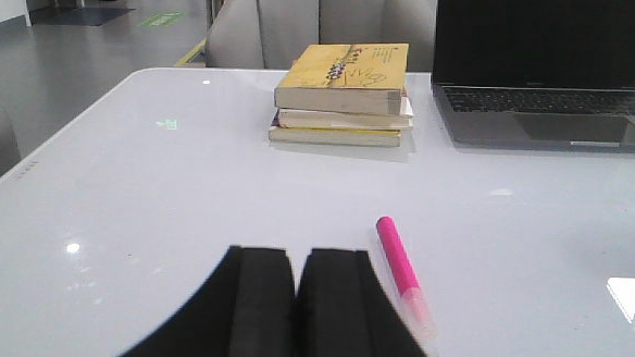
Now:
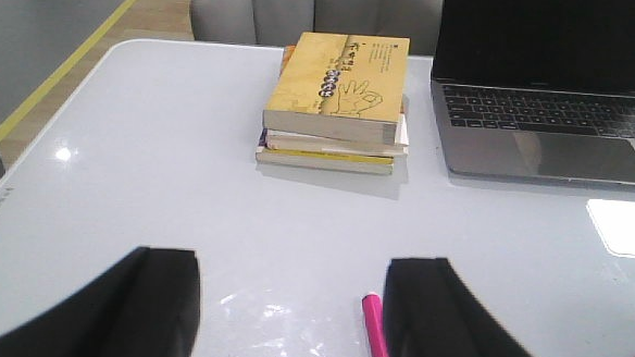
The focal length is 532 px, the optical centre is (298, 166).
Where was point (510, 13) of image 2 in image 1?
[499, 17]
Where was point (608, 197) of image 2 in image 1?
[609, 157]
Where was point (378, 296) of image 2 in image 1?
[392, 219]
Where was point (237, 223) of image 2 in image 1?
[252, 181]
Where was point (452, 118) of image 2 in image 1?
[454, 106]
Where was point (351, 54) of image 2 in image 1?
[355, 55]
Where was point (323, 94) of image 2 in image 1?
[330, 77]
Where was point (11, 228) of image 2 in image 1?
[36, 188]
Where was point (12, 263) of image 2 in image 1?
[36, 211]
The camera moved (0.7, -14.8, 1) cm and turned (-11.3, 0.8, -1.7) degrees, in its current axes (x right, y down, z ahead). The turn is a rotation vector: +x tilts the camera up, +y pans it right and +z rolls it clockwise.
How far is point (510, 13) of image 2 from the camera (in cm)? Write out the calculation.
Match in image 1: (499, 17)
Lens distortion: small
Corrected for the turn = (499, 17) rotated by (11.3, -0.8, 1.7) degrees = (512, -97)
Parallax in y = -97 - 13 = -110 px
Pixels from centre = -97 - 166 = -263 px
Depth = (focal length * move down - pixels from centre * move ahead) / parallax = (532 * (-14.8) - (-263) * 1) / (-110) = (-7873.6 - (-263)) / (-110) = -7610.6 / (-110) = 69.2 cm
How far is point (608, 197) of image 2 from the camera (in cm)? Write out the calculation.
Match in image 1: (609, 157)
Lens distortion: small
Corrected for the turn = (609, 157) rotated by (11.3, -0.8, 1.7) degrees = (607, 60)
Parallax in y = 60 - 197 = -137 px
Pixels from centre = 60 - 166 = -106 px
Depth = (focal length * move down - pixels from centre * move ahead) / parallax = (532 * (-14.8) - (-106) * 1) / (-137) = (-7873.6 - (-106)) / (-137) = -7767.6 / (-137) = 56.7 cm
